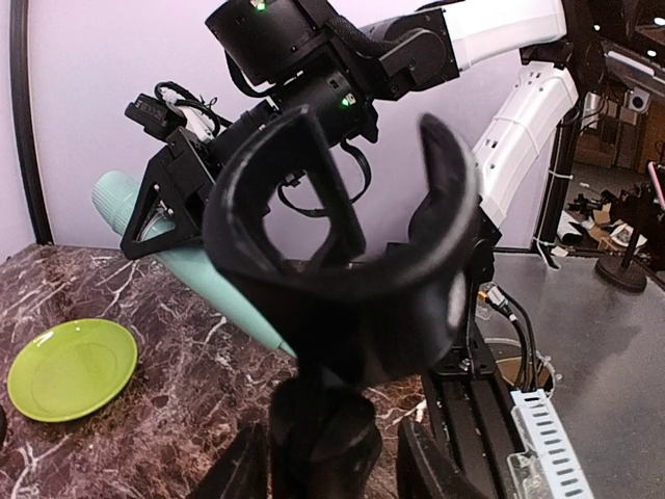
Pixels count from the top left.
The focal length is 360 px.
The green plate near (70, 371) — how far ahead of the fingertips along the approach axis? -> Approx. 14.7 cm
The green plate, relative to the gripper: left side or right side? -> Left
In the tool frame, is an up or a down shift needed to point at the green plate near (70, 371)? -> Down
